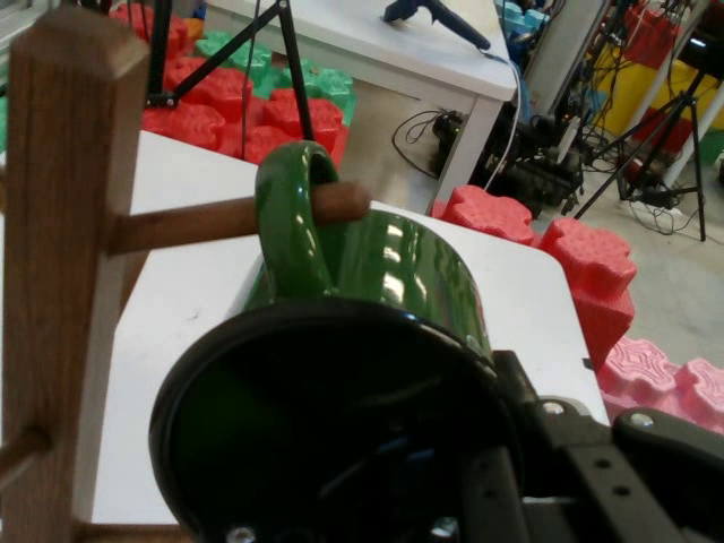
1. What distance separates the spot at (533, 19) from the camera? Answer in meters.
3.131
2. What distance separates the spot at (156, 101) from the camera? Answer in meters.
0.954
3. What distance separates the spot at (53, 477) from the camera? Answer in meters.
0.204
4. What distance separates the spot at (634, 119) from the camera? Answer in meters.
3.286
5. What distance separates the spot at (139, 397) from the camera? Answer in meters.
0.472
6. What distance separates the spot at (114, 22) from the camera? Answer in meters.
0.146
